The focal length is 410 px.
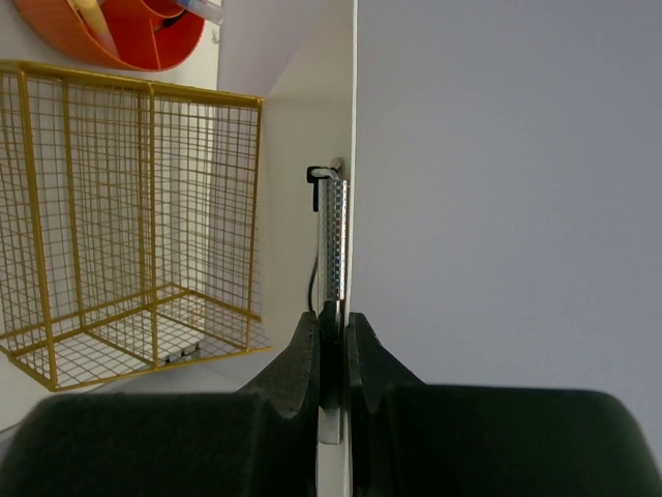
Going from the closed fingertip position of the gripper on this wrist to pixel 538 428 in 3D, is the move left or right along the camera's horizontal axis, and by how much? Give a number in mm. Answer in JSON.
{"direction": "right", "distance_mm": 18}

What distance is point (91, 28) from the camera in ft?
1.049

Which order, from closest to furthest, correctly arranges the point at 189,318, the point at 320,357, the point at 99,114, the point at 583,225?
the point at 320,357, the point at 583,225, the point at 99,114, the point at 189,318

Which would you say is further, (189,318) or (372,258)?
(189,318)

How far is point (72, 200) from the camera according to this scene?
41.8 centimetres

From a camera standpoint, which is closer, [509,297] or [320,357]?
[320,357]

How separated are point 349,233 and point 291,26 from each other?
1.504ft

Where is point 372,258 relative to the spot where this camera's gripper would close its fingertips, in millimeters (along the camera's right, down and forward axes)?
(46, -15, 341)

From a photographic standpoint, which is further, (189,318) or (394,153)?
(189,318)

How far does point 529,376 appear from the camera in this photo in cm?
43.1

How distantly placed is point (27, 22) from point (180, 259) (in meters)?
0.304

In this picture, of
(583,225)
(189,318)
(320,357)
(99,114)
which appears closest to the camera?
(320,357)

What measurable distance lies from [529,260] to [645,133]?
0.148 metres

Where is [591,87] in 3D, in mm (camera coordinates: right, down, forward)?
(230, -147, 362)

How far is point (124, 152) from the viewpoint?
0.457 metres

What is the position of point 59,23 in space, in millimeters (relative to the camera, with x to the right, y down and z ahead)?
(-220, -181, 320)

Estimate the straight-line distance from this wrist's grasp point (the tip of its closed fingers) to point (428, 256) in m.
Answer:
0.327

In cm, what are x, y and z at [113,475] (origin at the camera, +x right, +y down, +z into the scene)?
(-1.6, 1.6, 3.0)

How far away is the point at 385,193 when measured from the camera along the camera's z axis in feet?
1.540

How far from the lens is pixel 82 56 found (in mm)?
360

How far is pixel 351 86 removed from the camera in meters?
0.126

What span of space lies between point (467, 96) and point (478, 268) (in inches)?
7.01

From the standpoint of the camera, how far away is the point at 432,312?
1.526 feet

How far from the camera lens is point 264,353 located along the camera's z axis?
58.6 cm

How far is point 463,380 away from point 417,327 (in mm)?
78

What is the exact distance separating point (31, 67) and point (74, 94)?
123mm

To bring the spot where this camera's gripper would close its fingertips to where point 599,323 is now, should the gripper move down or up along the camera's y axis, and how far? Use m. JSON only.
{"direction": "down", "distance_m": 0.047}
